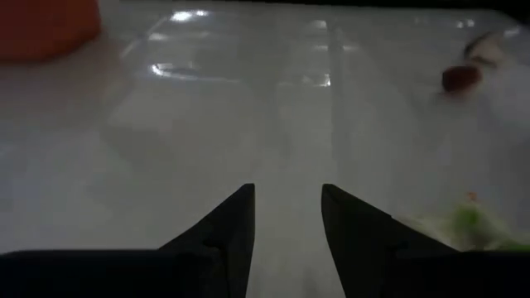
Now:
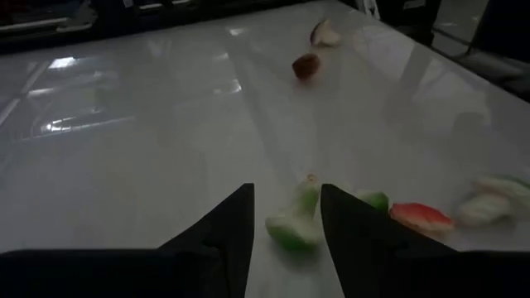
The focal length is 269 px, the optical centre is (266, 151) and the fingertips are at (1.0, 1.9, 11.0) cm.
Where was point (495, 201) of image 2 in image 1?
out of view
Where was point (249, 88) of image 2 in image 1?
[368, 87]
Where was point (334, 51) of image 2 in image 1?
[494, 69]
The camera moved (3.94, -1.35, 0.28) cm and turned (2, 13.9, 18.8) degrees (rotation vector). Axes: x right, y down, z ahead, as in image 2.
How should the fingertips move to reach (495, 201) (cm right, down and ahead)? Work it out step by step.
In image 1: out of view, so can't triangulate
Depth ≈ 13.3 cm
Right of the camera ≈ 11.5 cm
Down from the camera ≈ 2.5 cm
Offset = (right, down, depth) - fingertips = (11.5, 2.5, 13.3) - (1.0, 1.9, 11.0) = (10.5, 0.6, 2.3) cm
Between the fingers? no
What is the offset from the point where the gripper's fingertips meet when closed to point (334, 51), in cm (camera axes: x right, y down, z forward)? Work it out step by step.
In image 1: (494, 69)
Lens distortion: small
Corrected for the turn = (494, 69) rotated by (-2, -13.9, -18.8) degrees = (369, 40)
Parallax in x = 369 - 334 = 35 px
Pixels from centre = 369 - 266 = 103 px
Depth = (focal length * move right - pixels from centre * move ahead) / parallax = (269 * 3.94 - 103 * 0.28) / 35 = (1059.86 - 28.84) / 35 = 1031.02 / 35 = 29.5 cm
Right of the camera = (x - centre x) * depth / focal length = (334 - 266) * 29.5 / 269 = 7.5 cm
Down from the camera = (y - centre y) * depth / focal length = (51 - 151) * 29.5 / 269 = -11.0 cm
Offset = (right, down, depth) - fingertips = (7.5, -11.0, 29.5) - (1.0, 1.9, 11.0) = (6.5, -12.9, 18.5) cm
Between the fingers? no
